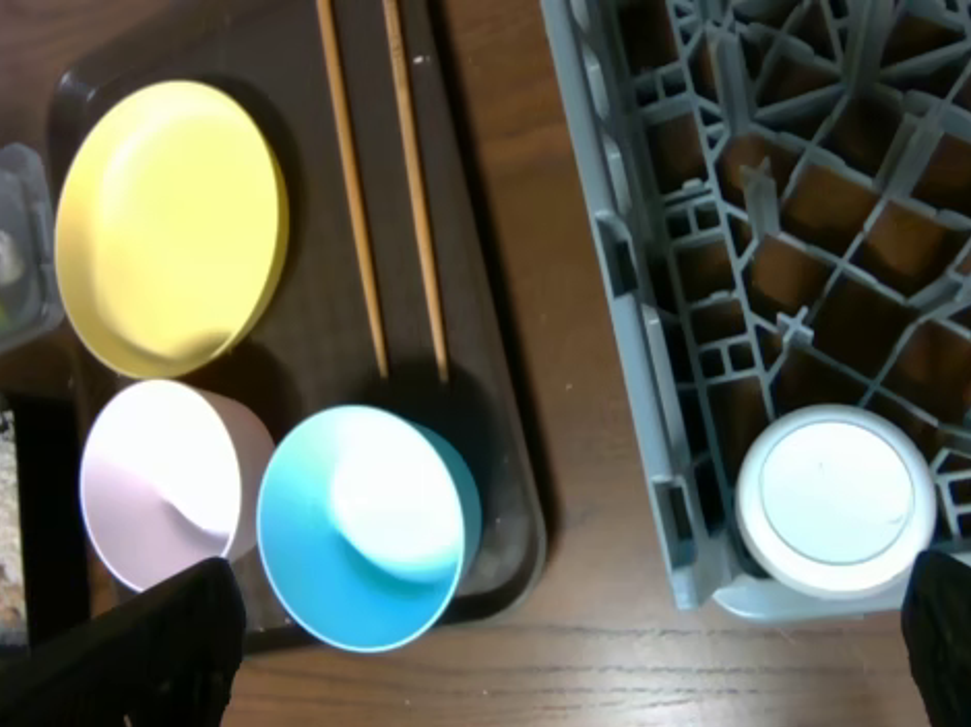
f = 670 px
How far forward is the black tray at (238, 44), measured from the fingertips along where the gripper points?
around 391 mm
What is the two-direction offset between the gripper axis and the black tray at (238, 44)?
left by 204 mm; up by 83 mm
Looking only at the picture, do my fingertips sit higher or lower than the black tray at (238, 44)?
lower
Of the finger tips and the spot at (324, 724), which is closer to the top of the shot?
the finger tips
